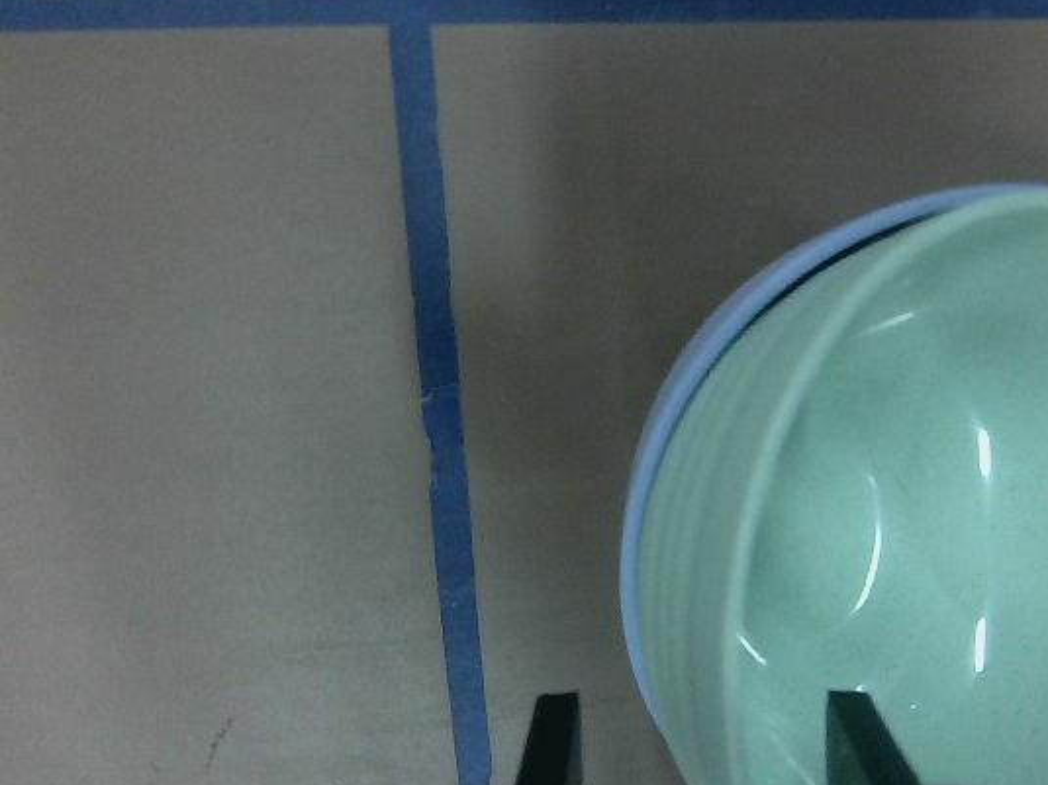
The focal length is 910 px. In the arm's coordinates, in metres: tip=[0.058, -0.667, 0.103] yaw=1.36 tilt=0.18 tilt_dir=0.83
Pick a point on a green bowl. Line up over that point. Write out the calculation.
Green bowl: at (954, 486)
Going straight down, the gripper lands at: (693, 723)
Error right in the picture ≈ 0.084 m
Error up in the picture ≈ 0.021 m
Picture right, in the arm's axes = (cos(yaw), sin(yaw)) = (cos(1.36), sin(1.36)) = (0.209, 0.978)
Picture up, in the arm's axes = (-sin(yaw), cos(yaw)) = (-0.978, 0.209)
Move = error right × picture right + error up × picture up = 0.084 × (0.209, 0.978) + 0.021 × (-0.978, 0.209) = (-0.003, 0.087) m
Target = tip + move = (0.058, -0.667) + (-0.003, 0.087) = (0.055, -0.580) m
Distance to move = √((-0.003)² + 0.087²) = 0.087 m
Lined up to begin with (within 0.02 m)? 0.087 ≥ 0.02, so no
